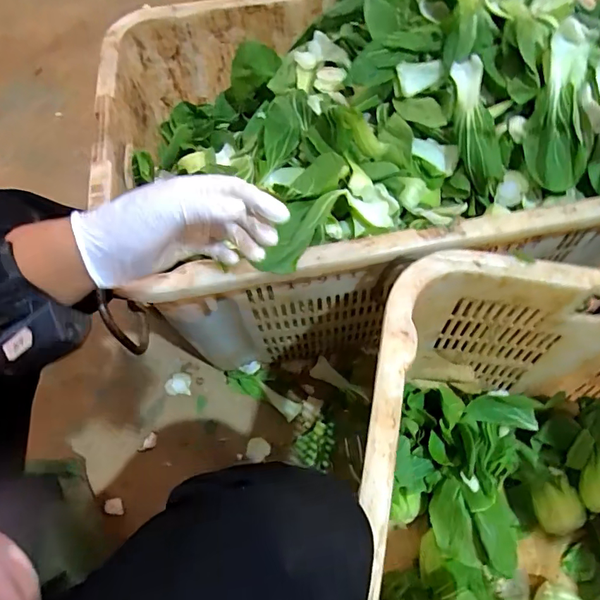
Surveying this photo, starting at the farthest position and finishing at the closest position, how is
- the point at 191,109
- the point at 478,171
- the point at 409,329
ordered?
the point at 191,109, the point at 478,171, the point at 409,329

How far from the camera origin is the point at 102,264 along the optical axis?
0.308 meters

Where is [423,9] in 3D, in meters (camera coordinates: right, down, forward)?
(0.161, -0.377, 0.553)

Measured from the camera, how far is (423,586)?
21.10 inches

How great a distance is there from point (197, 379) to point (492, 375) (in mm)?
452

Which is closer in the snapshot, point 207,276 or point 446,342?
point 207,276

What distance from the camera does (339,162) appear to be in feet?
1.455

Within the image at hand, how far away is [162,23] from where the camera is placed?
0.634 m

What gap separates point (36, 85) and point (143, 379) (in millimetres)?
944

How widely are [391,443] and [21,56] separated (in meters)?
1.423

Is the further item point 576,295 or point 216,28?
point 216,28

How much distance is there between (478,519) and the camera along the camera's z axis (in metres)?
0.519

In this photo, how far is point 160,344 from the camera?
76.1 cm

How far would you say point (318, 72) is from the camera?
60.4cm

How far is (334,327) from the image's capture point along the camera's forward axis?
61.4cm

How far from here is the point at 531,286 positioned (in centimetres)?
40.5

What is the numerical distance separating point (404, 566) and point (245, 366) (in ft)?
1.186

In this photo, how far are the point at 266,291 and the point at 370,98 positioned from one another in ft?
0.949

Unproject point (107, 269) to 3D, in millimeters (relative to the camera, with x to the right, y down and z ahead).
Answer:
(-131, -22, 312)

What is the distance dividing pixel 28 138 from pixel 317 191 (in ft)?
3.553

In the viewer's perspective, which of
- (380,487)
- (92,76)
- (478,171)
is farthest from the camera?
(92,76)

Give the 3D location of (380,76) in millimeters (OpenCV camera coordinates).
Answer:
(100, -275, 532)

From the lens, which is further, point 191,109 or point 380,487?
point 191,109
